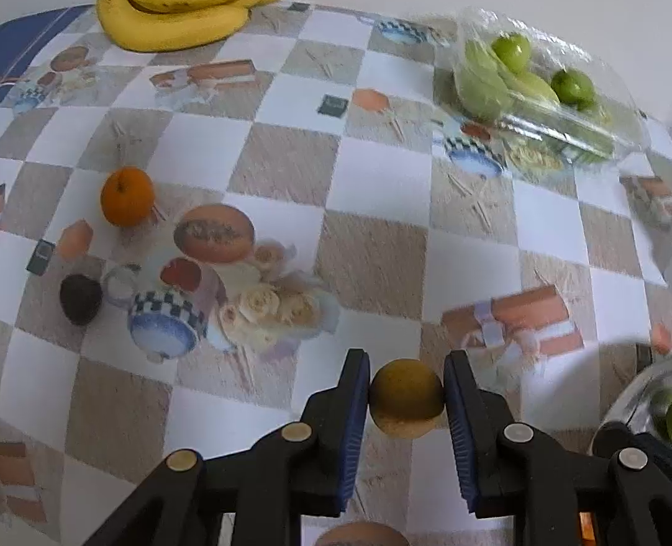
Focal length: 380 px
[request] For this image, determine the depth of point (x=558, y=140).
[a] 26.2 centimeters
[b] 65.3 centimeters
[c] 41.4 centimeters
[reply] [a] 26.2 centimeters
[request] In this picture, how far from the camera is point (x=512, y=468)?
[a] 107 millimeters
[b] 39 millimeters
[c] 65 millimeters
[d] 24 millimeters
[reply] [c] 65 millimeters
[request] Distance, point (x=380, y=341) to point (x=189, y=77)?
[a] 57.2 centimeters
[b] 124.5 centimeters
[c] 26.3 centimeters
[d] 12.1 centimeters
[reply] [c] 26.3 centimeters
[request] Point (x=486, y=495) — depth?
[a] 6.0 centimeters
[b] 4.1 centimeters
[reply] [a] 6.0 centimeters
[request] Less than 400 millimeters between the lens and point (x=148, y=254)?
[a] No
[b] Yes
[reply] [b] Yes
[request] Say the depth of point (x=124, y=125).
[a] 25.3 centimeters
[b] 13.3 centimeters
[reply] [a] 25.3 centimeters
